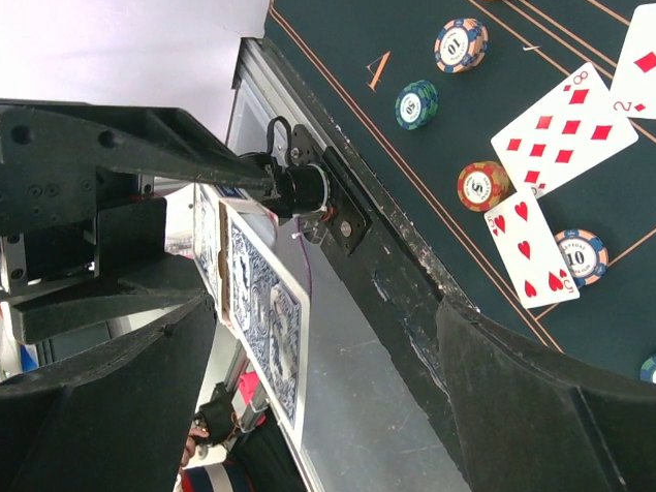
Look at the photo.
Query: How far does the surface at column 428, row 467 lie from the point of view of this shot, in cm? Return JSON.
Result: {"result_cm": 48.3}
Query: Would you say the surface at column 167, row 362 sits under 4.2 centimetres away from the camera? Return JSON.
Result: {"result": false}
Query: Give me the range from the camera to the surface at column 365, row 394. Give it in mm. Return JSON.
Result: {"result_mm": 568}
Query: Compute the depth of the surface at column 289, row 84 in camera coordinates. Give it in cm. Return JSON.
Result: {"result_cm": 59.3}
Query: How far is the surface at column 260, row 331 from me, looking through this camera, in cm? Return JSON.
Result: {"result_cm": 16.6}
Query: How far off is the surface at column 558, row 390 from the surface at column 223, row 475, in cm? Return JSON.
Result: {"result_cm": 118.3}
